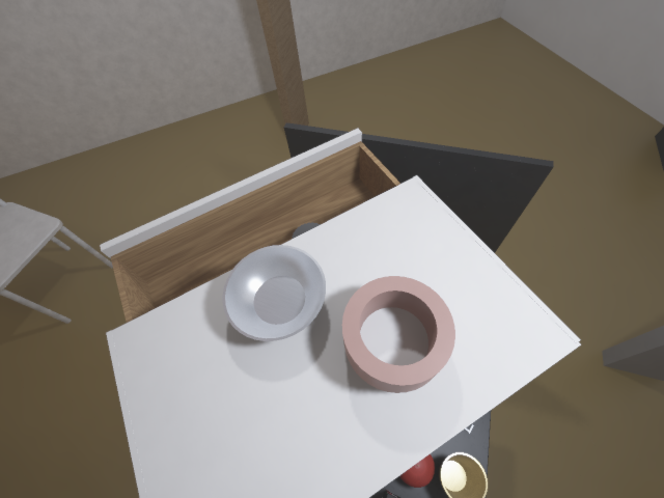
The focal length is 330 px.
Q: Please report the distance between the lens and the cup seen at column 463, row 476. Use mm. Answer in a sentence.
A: The depth is 759 mm.
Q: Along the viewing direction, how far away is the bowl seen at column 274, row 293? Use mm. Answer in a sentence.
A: I'd estimate 408 mm.
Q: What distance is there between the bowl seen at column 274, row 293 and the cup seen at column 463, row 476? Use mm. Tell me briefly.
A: 689 mm
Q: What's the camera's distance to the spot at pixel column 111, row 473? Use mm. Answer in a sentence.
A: It's about 1516 mm away.
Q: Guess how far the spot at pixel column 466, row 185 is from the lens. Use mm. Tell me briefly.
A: Roughly 928 mm.
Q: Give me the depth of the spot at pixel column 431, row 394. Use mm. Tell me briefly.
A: Around 341 mm.
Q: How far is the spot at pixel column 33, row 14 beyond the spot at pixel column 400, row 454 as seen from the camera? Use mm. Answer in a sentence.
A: It's 1642 mm deeper.
